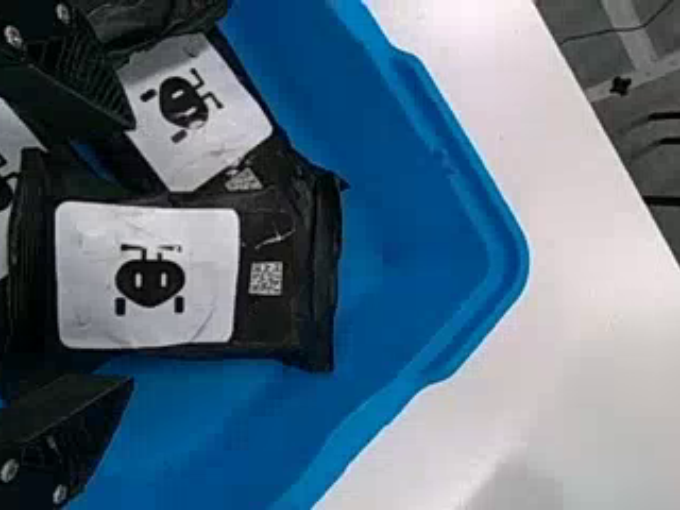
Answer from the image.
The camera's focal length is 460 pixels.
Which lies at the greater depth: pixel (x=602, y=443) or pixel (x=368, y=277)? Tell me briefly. I'd go with pixel (x=602, y=443).
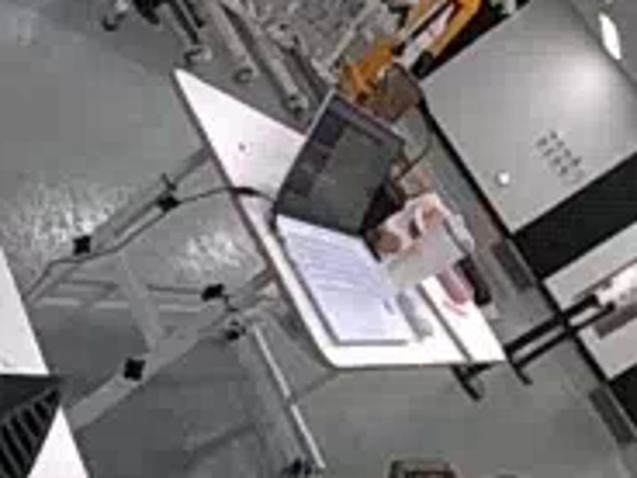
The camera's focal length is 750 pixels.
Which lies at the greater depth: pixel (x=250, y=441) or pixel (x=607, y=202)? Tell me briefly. I'd go with pixel (x=607, y=202).
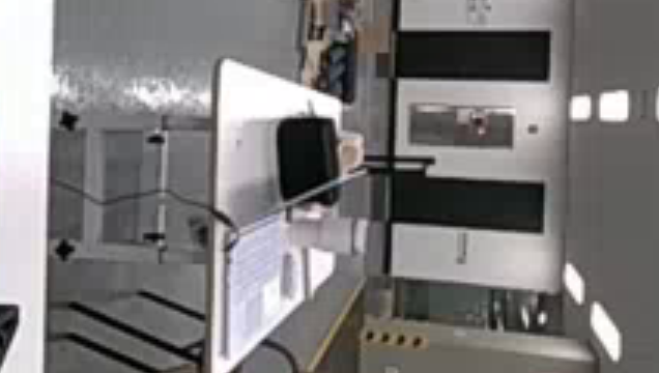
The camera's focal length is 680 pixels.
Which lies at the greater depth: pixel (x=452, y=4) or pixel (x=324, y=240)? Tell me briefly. I'd go with pixel (x=452, y=4).
